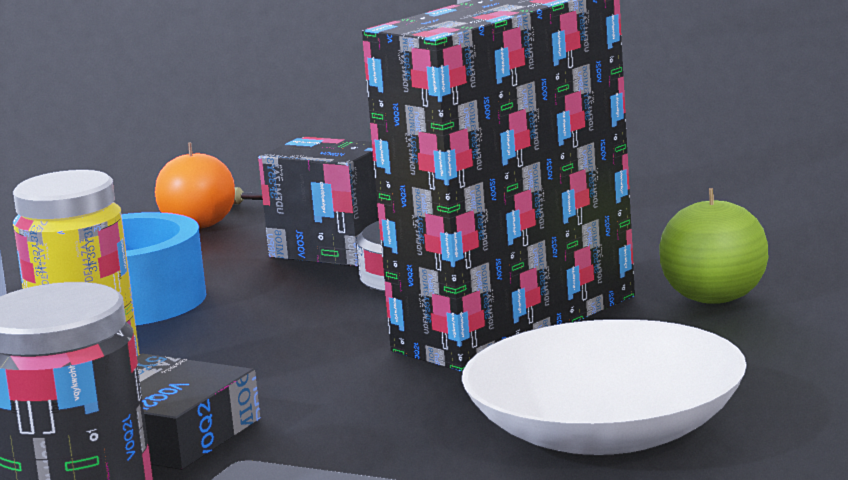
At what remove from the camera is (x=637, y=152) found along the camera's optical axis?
5.575 feet

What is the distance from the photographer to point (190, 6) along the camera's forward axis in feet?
8.067

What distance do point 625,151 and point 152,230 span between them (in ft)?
1.124

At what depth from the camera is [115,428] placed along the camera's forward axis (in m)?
1.076

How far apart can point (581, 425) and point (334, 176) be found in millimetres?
426

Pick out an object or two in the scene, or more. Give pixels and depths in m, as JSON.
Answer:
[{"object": "box", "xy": [318, 199], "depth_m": 1.472}]

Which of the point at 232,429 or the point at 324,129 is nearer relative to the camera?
the point at 232,429

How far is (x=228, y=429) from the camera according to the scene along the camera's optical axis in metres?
1.189

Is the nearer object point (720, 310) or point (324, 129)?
point (720, 310)

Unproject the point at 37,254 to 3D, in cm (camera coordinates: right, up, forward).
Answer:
(-22.2, -0.8, 121.3)

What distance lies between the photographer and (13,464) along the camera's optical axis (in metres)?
1.075

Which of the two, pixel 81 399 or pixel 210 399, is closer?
pixel 81 399

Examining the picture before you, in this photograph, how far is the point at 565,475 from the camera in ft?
3.634

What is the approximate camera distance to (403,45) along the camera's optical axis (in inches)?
48.13

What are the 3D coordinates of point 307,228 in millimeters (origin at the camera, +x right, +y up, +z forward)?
(-82, 8, 1484)

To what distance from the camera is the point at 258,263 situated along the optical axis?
4.917ft

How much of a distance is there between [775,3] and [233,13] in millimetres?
613

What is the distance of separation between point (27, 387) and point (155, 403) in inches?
4.83
